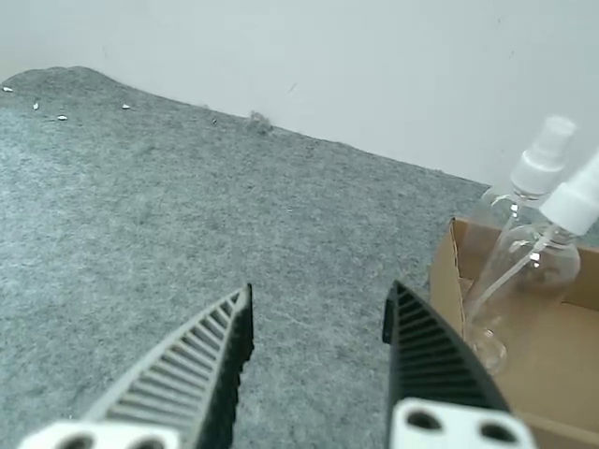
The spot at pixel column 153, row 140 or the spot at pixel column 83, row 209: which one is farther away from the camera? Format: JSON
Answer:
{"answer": "spot at pixel column 153, row 140"}
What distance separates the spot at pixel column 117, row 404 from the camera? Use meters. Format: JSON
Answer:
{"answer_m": 0.082}
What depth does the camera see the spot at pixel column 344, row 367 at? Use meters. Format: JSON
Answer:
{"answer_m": 0.278}
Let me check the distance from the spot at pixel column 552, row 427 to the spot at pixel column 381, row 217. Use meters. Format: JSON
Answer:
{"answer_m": 0.265}
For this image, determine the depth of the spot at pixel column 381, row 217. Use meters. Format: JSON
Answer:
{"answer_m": 0.441}
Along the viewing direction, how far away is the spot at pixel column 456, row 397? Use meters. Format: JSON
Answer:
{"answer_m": 0.084}
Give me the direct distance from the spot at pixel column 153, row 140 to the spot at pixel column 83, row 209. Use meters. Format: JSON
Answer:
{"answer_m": 0.152}
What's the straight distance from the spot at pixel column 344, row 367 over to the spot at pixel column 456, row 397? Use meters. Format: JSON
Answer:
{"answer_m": 0.203}
